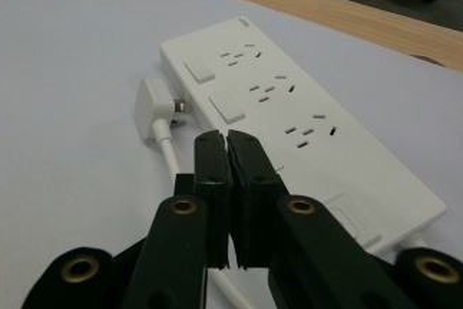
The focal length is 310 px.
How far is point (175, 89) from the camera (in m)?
0.26
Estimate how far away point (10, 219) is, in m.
0.20
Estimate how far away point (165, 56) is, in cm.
26.1
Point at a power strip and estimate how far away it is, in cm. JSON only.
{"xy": [296, 118], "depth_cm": 20.8}
